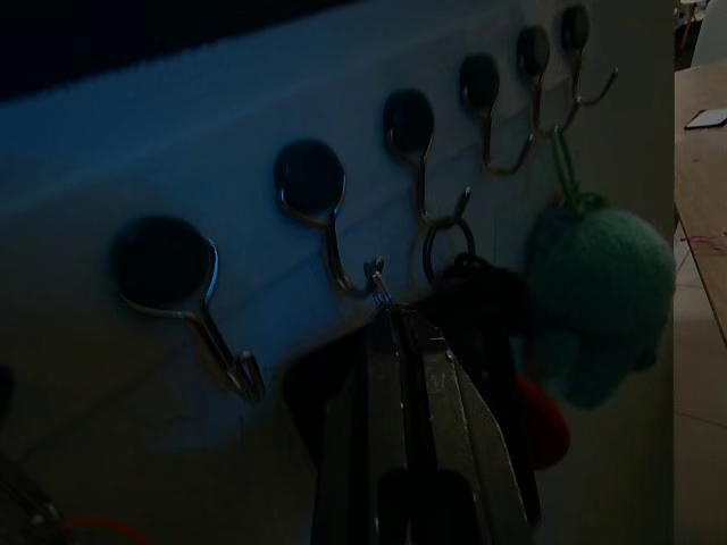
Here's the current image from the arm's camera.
Input: Work out how far the surface at column 157, row 453 is from the camera's viewpoint. (in meters) Tell me briefly.
Output: The depth is 0.102 m.
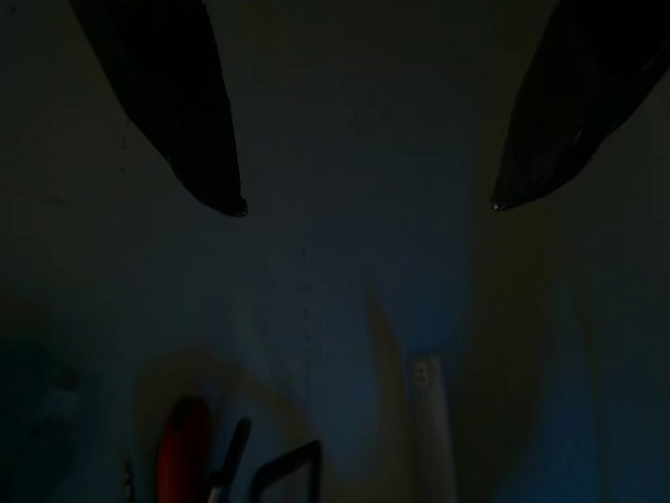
Input: Work out how far the surface at column 589, row 65 is from the camera's viewpoint. (in meters) Tell me briefly.
Output: The depth is 0.072 m.
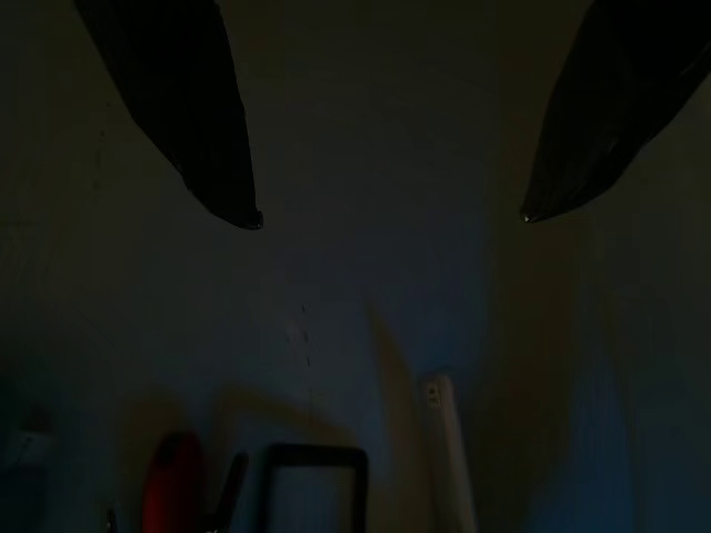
Input: Work out how far the surface at column 33, row 430 is from the camera's viewpoint. (in meters) Tell me briefly.
Output: The depth is 0.159 m.
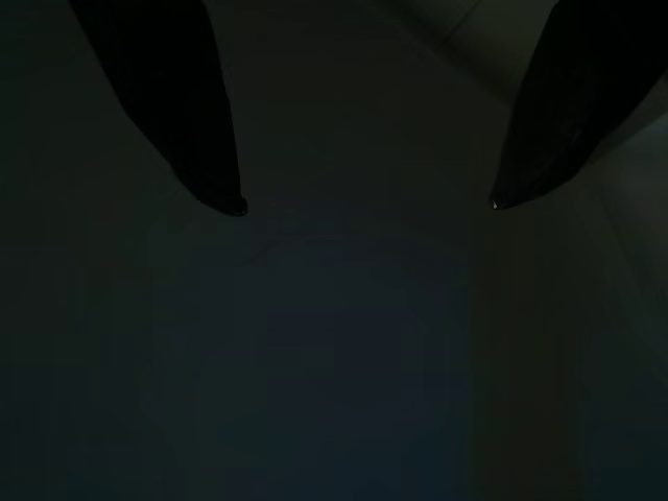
Input: Work out how far the surface at column 257, row 240 is from the camera's viewpoint. (in meters) Tell me briefly.
Output: The depth is 0.278 m.
